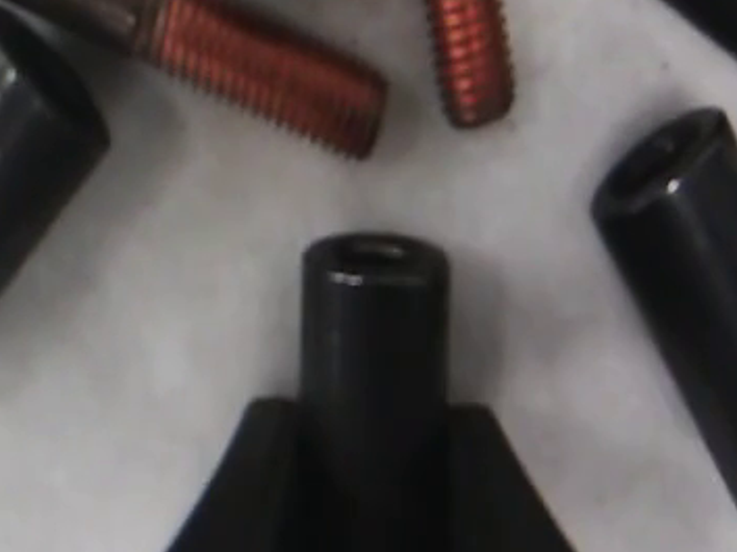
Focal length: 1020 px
- Need depth of the surface at (573, 519) from the camera. In millimetres, please.
- 134 millimetres
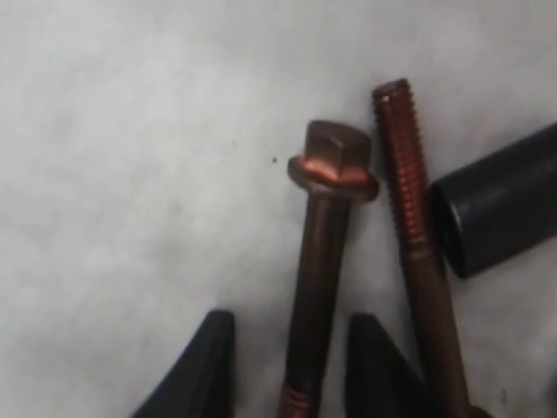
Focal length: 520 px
- Need depth of the surface at (167, 22) from the camera. In millimetres, please.
- 103 millimetres
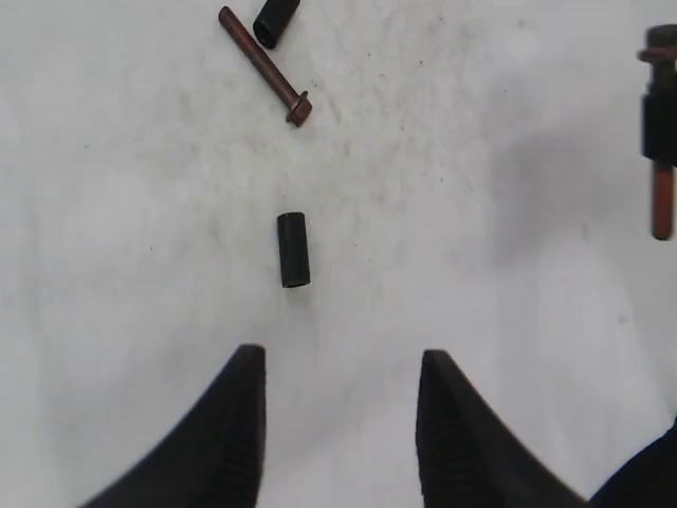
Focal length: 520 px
- Need depth of the surface at (348, 476) from the camera. In millimetres, please.
- 280 millimetres
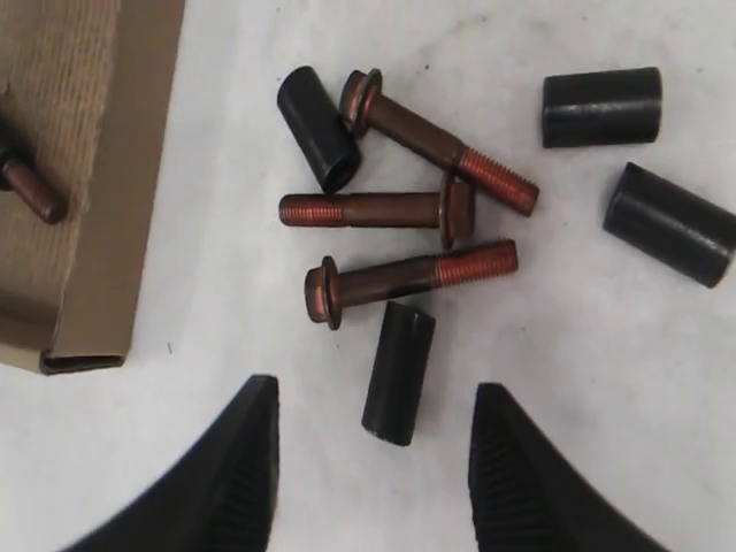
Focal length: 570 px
- Need depth of the surface at (366, 173) from the camera. In millimetres, please.
- 203 millimetres
